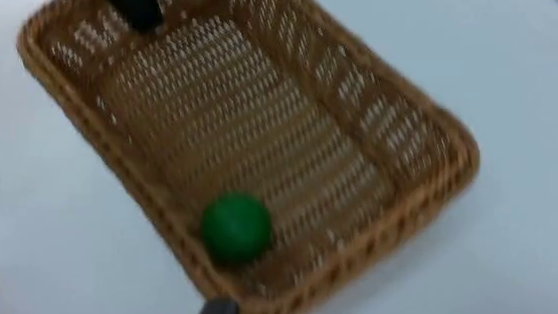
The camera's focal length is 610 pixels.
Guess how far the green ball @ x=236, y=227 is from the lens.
18.0 in

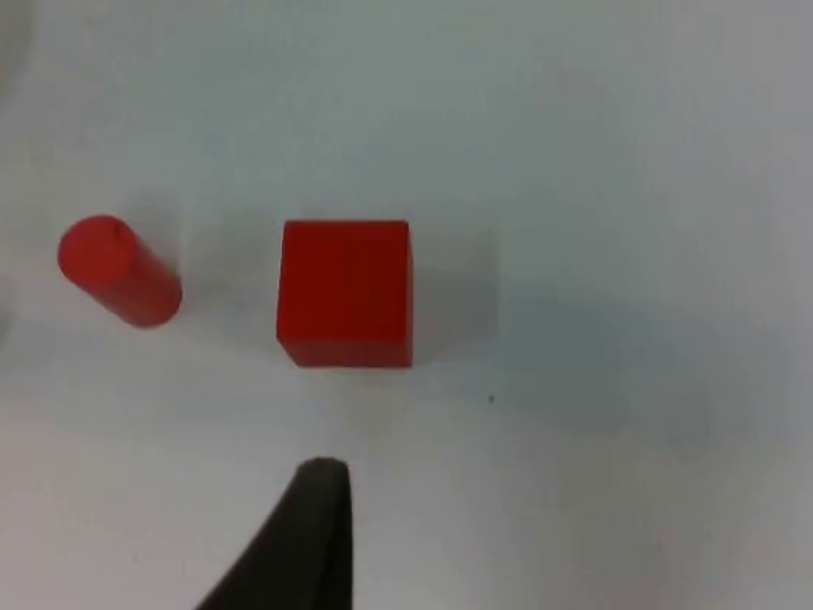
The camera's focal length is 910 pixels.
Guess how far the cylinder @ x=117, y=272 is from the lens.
12.9 in

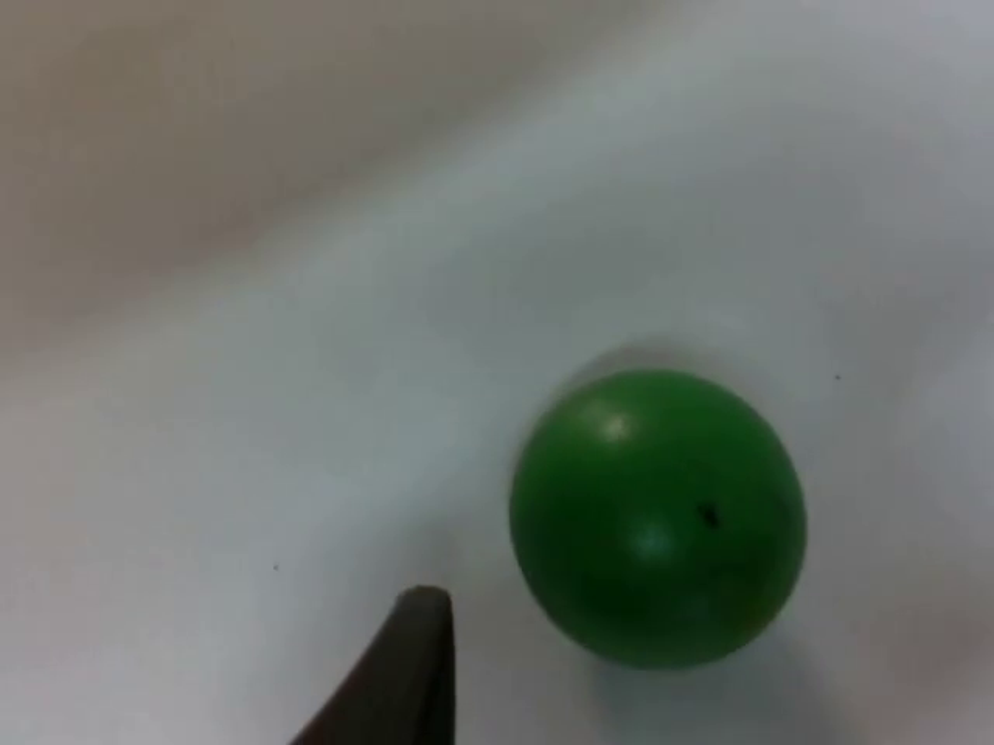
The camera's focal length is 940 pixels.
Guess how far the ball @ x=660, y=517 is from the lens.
4.8 in

